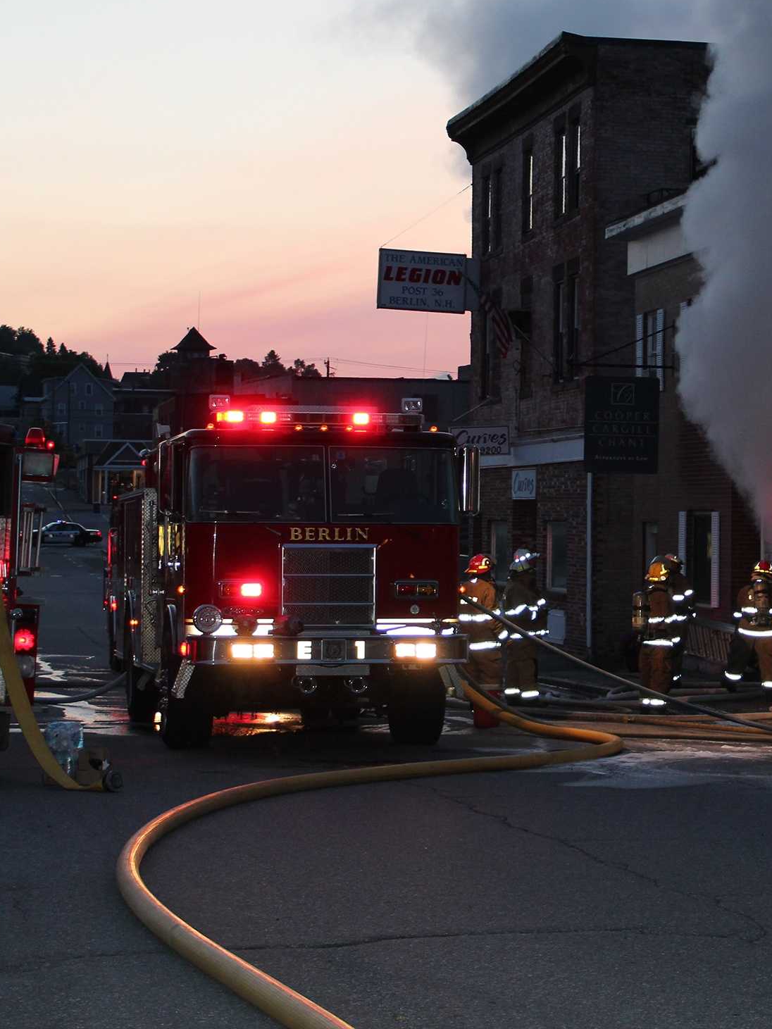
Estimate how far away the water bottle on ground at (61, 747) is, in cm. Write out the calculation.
Endpoints: (70, 720), (71, 776)
Real size ≈ 36.8 cm
Apparent size = √((71 - 70)² + (776 - 720)²) = 56 px
Focal length ≈ 1910 px
Depth = focal length × real size / apparent size = 1910 × 36.8 / 56 = 1255.1 cm
